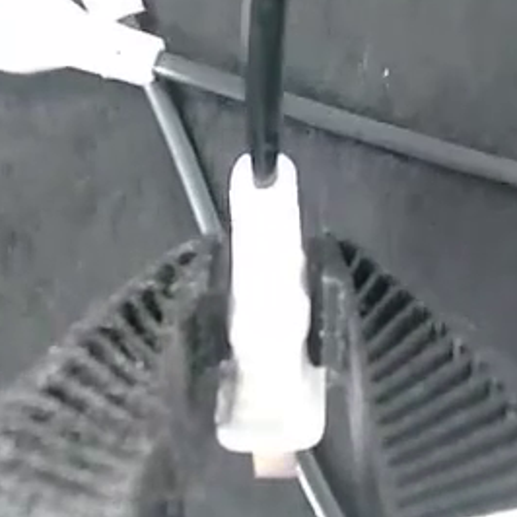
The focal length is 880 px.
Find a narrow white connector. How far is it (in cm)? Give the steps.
Position in the image: (271, 407)
Endpoints: (270, 185), (270, 475)
Span in pixels = 475 - 185 = 290 px
Actual span ≈ 4.1 cm
Distance = focal length × actual span / span in pixels = 880 × 4.1 / 290 = 12.4 cm
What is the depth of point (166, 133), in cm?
17.6
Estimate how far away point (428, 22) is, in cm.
17.6
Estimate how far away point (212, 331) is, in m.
0.116
